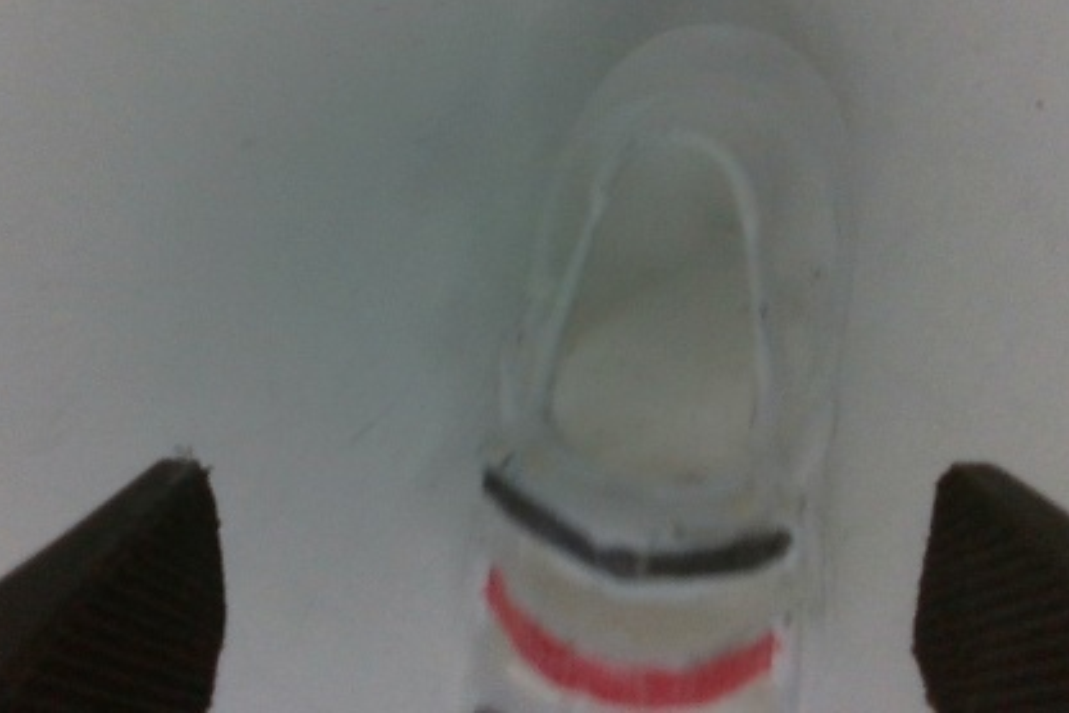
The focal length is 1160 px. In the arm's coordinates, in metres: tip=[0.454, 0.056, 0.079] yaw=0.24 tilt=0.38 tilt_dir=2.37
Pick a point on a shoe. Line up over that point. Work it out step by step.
Shoe: at (670, 380)
Spot straight below the gripper: (624, 449)
Offset right in the image ~ 0.007 m
Offset up in the image ~ 0.011 m
Image right, in the arm's axes = (cos(yaw), sin(yaw)) = (cos(0.24), sin(0.24)) = (0.971, 0.238)
Image up, in the arm's axes = (-sin(yaw), cos(yaw)) = (-0.238, 0.971)
Move = offset right * image right + offset up * image up = 0.007 * (0.971, 0.238) + 0.011 * (-0.238, 0.971) = (0.004, 0.012) m
Goal = tip + move = (0.454, 0.056) + (0.004, 0.012) = (0.458, 0.068) m
Distance to move = sqrt(0.004**2 + 0.012**2) = 0.013 m
Already lined up (within 0.02 m)? 0.013 < 0.02, so yes
